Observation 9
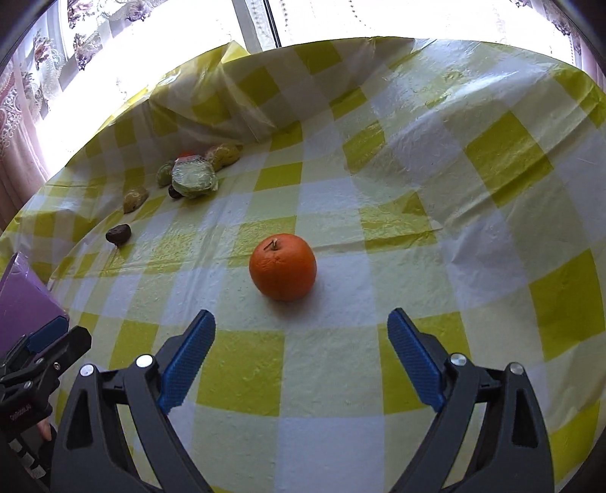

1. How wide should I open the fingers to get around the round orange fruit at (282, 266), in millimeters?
Roughly 42 mm
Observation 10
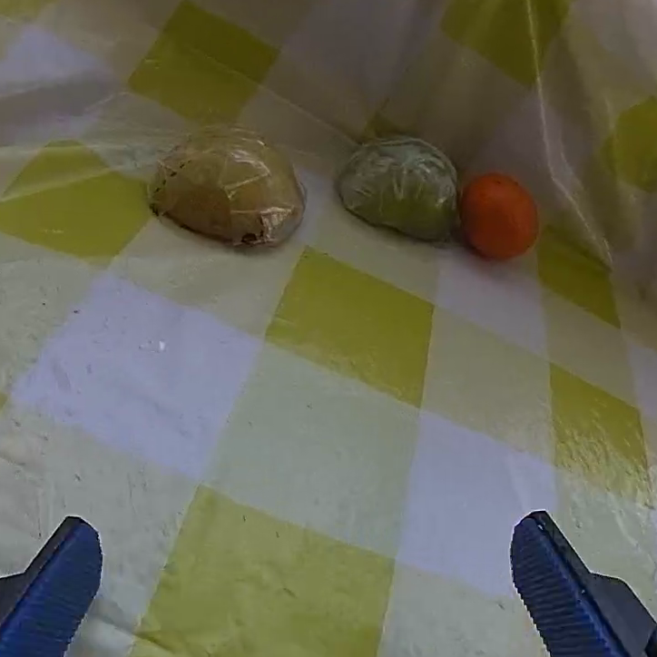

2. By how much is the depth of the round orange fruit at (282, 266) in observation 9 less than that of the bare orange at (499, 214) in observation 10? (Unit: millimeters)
105 mm
